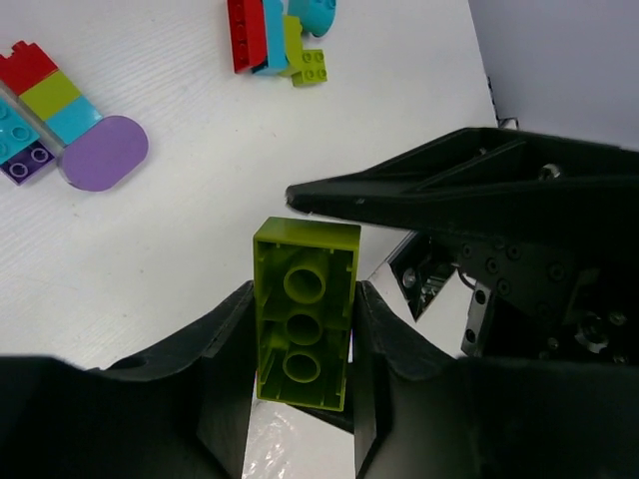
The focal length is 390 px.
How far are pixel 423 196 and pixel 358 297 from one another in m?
0.038

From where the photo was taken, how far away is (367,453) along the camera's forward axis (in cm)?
8.0

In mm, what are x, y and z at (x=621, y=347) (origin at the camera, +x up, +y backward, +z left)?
(-33, -124, -99)

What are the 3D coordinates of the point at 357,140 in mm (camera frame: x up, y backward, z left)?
(127, -468, -51)

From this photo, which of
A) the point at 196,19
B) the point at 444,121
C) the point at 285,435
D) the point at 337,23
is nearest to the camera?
the point at 196,19

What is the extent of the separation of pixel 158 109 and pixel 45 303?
0.177 metres

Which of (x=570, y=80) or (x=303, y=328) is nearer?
(x=303, y=328)

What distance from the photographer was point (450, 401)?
4.1 cm

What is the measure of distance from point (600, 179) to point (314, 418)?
45.9 centimetres

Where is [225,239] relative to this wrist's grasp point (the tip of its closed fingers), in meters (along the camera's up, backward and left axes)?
(0.023, -0.228, 0.081)

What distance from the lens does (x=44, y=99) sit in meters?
0.250

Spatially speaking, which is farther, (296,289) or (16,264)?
(16,264)

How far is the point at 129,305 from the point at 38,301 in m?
0.065

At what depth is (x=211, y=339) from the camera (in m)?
0.089

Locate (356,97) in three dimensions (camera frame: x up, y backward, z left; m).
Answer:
(0.175, -0.457, -0.049)

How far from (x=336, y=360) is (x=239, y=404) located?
45 millimetres

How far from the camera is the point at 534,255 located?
0.446 ft

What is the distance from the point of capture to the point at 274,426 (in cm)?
44.5

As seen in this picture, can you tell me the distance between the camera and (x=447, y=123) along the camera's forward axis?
575 mm

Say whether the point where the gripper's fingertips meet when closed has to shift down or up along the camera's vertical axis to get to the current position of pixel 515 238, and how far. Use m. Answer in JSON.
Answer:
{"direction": "up", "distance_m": 0.019}

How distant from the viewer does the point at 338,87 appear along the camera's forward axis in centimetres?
43.9

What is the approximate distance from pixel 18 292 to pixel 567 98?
74.7cm

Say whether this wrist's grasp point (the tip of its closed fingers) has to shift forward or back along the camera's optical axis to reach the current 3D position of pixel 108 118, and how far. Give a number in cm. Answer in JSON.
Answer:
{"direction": "forward", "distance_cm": 12.5}

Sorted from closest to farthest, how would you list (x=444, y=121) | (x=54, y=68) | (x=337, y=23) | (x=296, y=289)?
(x=296, y=289)
(x=54, y=68)
(x=337, y=23)
(x=444, y=121)

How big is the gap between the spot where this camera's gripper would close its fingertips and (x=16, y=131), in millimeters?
219

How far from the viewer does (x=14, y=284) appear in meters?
0.278

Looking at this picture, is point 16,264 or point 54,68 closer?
point 54,68
